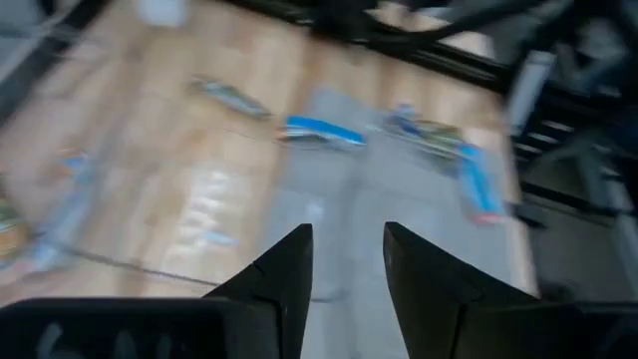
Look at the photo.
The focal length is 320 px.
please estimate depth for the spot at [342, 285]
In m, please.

About 0.397m

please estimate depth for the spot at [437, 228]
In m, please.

About 0.474m

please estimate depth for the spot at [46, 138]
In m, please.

About 0.384m

